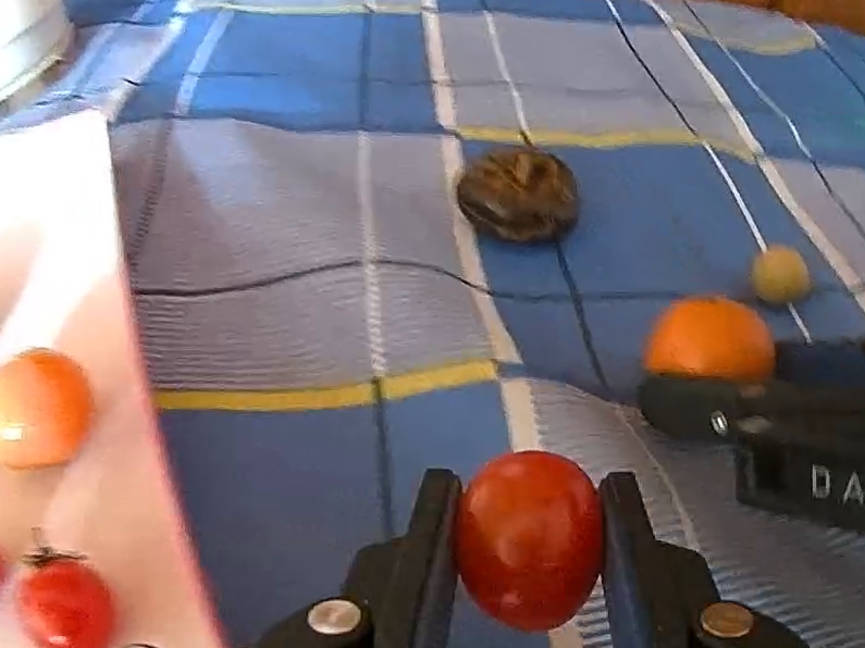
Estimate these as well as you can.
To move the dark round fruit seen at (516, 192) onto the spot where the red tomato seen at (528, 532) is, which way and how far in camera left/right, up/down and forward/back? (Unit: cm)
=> right 0.4, down 8.2, back 15.0
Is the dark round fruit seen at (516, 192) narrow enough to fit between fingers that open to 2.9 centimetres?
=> No.
